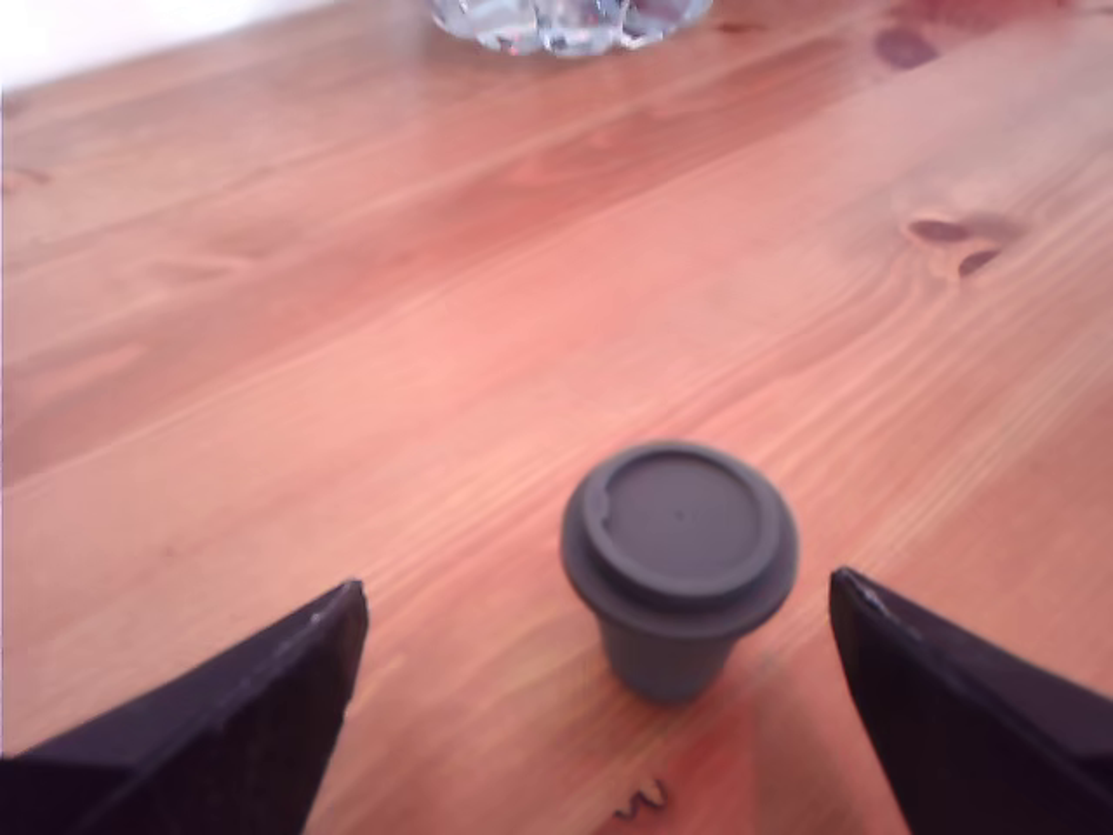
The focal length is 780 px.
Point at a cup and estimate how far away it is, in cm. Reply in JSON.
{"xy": [679, 538], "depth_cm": 11.6}
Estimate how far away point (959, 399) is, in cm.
19.0
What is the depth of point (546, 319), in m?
0.216
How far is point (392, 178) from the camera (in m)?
0.271
